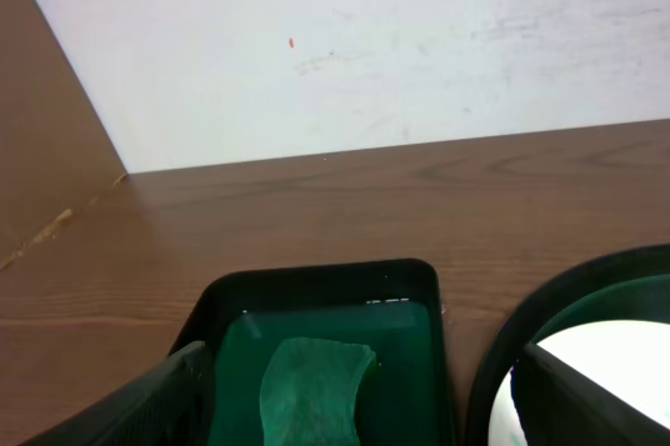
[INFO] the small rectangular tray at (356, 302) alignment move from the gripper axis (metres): left: 0.006, down: 0.139
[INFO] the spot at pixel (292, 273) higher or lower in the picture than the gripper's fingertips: higher
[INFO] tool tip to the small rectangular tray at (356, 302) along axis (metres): 0.206
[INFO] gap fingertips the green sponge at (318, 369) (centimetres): 17.6
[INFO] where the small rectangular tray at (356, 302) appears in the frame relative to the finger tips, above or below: above
